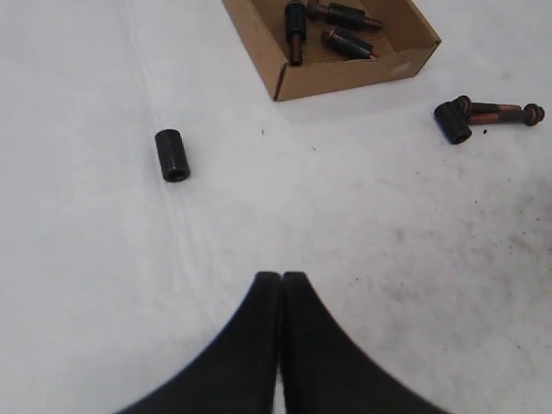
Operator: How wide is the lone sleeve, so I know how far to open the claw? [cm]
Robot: 1.7
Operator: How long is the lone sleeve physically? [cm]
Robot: 3.6
